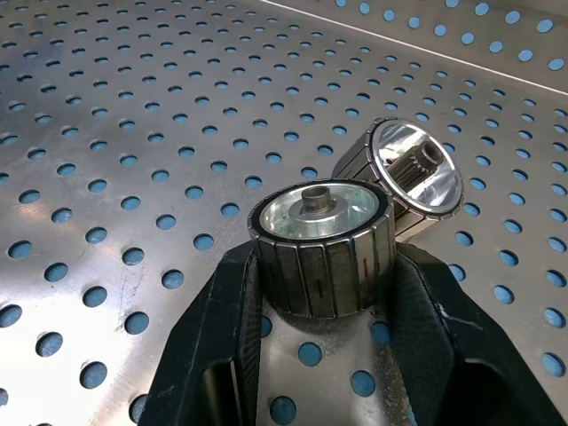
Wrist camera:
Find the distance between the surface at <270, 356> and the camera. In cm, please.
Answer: approximately 9.2 centimetres
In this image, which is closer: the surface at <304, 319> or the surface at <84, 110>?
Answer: the surface at <304, 319>
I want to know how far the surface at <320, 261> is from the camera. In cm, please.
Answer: approximately 7.8 centimetres
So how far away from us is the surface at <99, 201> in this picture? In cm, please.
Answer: approximately 12.0 centimetres
